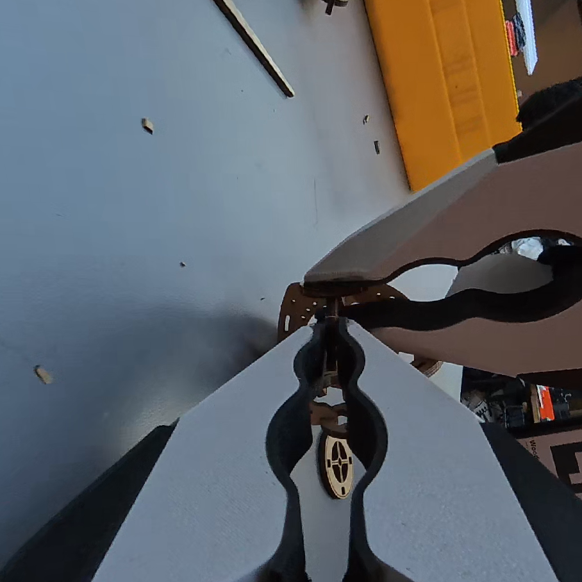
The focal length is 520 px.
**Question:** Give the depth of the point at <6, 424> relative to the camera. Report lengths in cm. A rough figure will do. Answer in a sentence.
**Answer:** The point at <6, 424> has a depth from the camera of 9 cm.

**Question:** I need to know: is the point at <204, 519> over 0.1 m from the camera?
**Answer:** No.

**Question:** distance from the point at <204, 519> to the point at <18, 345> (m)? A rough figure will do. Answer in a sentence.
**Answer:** The 3D distance between the point at <204, 519> and the point at <18, 345> comes to 0.05 m.

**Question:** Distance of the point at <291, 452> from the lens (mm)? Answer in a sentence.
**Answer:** The point at <291, 452> sits 100 mm from the camera.

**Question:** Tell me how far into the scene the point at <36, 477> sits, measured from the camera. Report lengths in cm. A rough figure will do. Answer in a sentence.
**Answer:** The point at <36, 477> is at a depth of 9 cm.

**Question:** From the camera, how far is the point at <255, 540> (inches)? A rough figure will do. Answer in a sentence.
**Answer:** The point at <255, 540> appears at a camera distance of 3 in.

